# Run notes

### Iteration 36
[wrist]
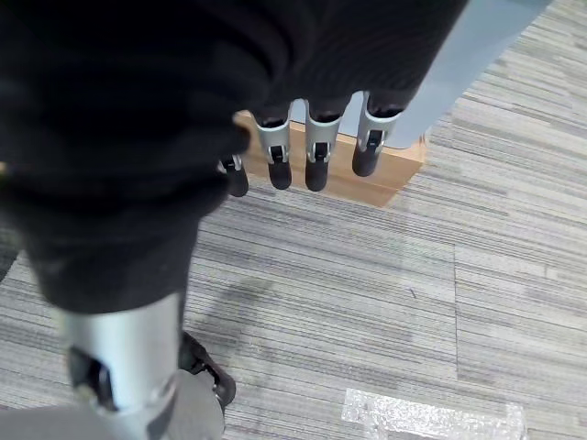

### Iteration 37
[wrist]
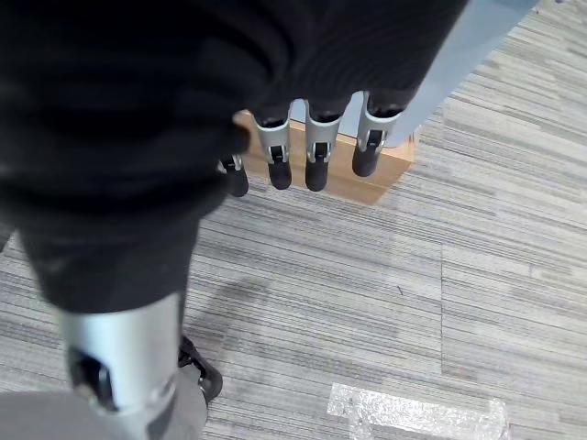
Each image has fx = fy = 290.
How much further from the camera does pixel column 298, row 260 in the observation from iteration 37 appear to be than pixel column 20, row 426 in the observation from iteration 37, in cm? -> 51.4
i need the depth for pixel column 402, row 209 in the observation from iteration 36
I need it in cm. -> 71.3
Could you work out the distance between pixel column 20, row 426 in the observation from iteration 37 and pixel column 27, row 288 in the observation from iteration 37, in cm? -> 43.7
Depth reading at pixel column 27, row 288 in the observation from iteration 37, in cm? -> 45.0
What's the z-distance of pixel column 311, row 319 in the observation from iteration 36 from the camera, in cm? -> 58.1
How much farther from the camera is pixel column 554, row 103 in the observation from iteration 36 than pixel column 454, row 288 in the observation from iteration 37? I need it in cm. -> 31.1
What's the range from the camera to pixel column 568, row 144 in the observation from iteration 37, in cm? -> 92.5
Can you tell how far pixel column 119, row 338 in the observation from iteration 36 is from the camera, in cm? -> 6.1
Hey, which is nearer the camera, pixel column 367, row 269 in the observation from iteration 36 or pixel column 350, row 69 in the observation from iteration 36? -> pixel column 350, row 69 in the observation from iteration 36
